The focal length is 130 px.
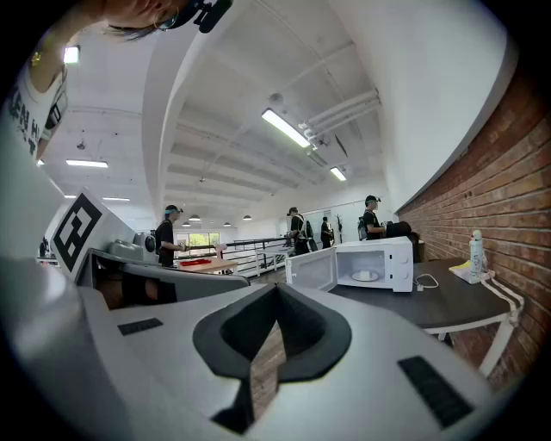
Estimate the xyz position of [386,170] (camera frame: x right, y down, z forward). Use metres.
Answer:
(3.127, -1.381, 2.944)

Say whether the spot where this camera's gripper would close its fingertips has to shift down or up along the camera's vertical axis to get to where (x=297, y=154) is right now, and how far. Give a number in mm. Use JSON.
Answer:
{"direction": "up", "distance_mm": 1979}

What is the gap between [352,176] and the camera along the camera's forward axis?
4.46 metres

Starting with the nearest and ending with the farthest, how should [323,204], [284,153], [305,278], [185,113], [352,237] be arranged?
1. [305,278]
2. [185,113]
3. [284,153]
4. [352,237]
5. [323,204]

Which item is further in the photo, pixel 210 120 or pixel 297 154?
pixel 297 154

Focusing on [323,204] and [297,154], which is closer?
[297,154]

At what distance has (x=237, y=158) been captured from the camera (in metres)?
3.60

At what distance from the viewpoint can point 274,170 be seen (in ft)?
14.95

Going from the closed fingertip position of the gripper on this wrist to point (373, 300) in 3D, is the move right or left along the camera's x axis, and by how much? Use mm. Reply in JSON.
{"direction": "right", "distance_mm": 465}

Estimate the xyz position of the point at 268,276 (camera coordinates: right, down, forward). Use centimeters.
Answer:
(-26.1, 159.4, 340.3)

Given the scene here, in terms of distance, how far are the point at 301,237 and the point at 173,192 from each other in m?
5.30

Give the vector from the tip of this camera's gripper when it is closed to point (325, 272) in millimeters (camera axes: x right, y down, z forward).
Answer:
(280, 255, 587)

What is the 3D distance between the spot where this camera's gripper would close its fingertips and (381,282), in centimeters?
77.6

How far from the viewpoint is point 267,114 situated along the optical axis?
5.362 feet

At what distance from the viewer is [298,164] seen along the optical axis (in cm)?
413.4

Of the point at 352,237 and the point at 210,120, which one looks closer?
the point at 210,120

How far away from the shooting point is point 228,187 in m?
5.06

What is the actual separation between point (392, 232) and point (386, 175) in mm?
3132

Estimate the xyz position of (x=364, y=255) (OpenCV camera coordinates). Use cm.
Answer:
(64.5, 26.9, 84.2)

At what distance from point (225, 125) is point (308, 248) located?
3132 millimetres

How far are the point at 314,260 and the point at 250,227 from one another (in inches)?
201.59

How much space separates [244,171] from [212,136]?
66.47 inches

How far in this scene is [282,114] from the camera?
195.4 centimetres

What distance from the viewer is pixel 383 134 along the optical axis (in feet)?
6.35

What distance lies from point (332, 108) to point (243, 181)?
3993 mm

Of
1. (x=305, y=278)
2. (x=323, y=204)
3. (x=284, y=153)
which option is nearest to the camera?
(x=305, y=278)

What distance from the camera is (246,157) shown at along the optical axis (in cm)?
357.6
